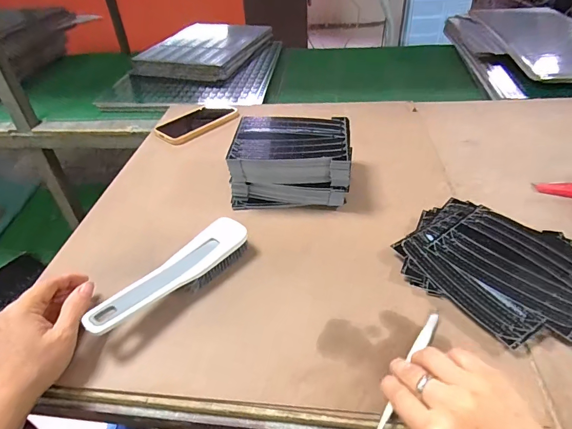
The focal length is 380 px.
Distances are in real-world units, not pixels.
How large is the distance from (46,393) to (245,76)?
0.889 meters

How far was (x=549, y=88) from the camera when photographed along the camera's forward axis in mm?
853

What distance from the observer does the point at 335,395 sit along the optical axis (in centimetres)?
33.0

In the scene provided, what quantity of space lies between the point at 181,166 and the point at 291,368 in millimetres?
389

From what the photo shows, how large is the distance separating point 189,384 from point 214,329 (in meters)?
0.058

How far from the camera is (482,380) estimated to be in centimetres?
27.0

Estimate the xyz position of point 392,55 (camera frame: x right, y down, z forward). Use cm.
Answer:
(30.6, -45.8, 109.0)

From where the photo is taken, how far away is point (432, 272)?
418 millimetres

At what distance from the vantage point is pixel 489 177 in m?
0.574

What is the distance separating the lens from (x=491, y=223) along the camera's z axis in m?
0.476

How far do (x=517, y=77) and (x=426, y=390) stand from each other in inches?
34.56

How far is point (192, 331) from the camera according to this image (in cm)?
38.1

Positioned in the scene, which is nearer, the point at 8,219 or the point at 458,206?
the point at 458,206

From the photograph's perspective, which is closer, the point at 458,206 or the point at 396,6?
the point at 458,206

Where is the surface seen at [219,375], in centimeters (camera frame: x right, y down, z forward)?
(-6.1, 14.9, 34.5)

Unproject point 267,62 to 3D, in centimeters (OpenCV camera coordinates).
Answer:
(-5.7, -45.3, 111.4)

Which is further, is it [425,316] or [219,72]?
[219,72]

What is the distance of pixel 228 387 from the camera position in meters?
0.337

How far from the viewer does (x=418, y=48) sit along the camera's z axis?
109.0 centimetres

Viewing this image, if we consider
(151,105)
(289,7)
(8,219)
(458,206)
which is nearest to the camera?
(458,206)

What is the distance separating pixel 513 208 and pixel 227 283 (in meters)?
0.396

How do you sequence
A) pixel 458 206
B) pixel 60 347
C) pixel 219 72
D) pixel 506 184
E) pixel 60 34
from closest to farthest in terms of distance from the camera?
pixel 60 347
pixel 458 206
pixel 506 184
pixel 219 72
pixel 60 34

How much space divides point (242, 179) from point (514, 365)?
36.5 cm
